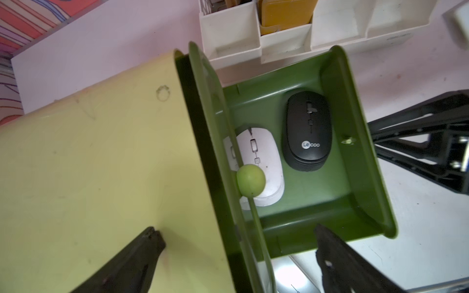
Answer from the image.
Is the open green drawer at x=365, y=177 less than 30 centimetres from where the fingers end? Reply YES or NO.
YES
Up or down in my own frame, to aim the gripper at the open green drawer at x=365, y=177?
down
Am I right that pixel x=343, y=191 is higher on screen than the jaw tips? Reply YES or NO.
YES
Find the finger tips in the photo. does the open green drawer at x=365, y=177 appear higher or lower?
higher
